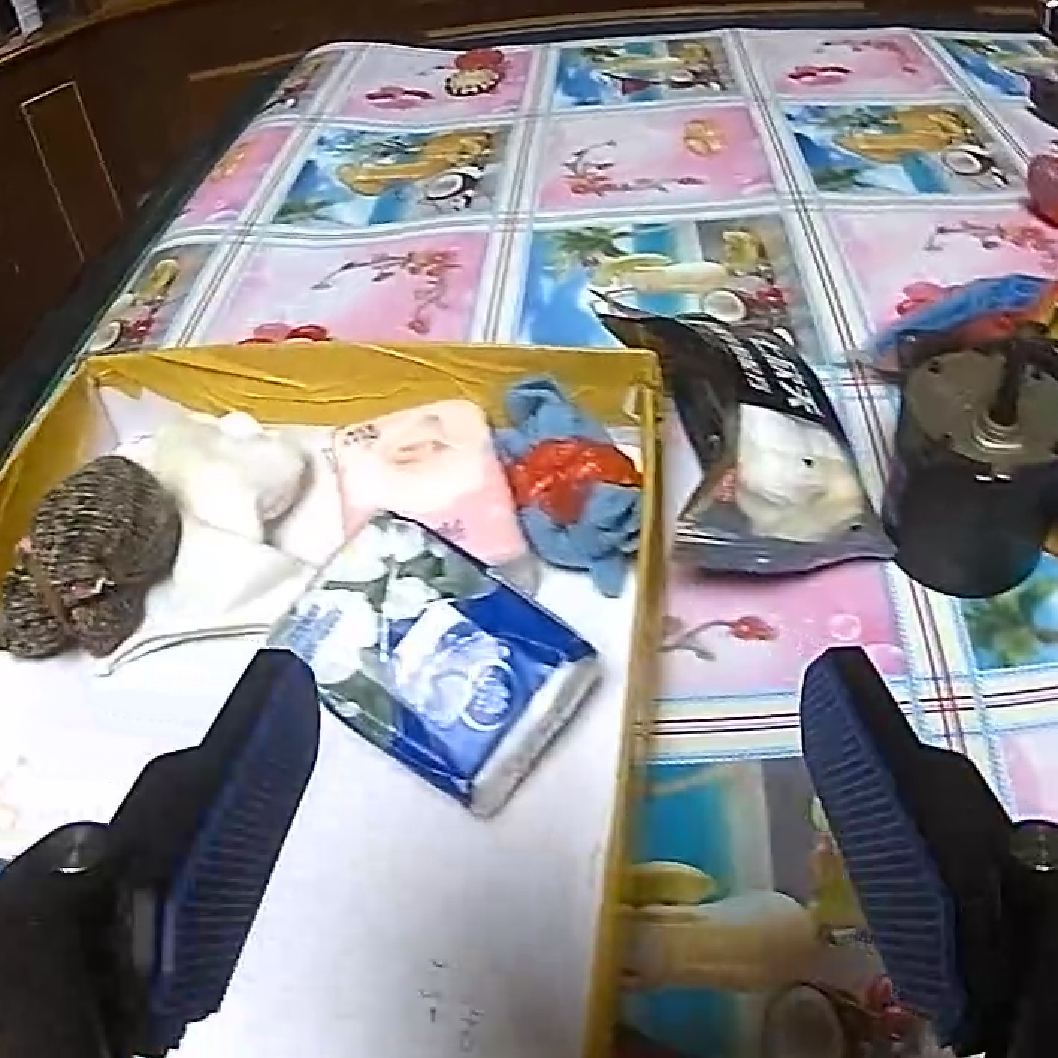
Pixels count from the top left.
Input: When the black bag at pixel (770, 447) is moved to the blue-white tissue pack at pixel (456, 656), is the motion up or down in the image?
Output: Down.
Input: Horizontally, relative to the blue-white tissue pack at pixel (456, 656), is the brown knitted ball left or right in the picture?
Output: Left.
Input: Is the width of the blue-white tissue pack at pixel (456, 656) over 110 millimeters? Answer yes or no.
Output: No.
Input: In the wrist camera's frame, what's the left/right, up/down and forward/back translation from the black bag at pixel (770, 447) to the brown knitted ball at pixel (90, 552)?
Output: Left by 201 millimeters; down by 32 millimeters; back by 8 millimeters.
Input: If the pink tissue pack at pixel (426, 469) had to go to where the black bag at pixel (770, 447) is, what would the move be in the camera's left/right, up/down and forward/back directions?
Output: Right by 102 millimeters; up by 8 millimeters; back by 27 millimeters.
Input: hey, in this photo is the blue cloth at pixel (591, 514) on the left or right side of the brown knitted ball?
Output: Right.
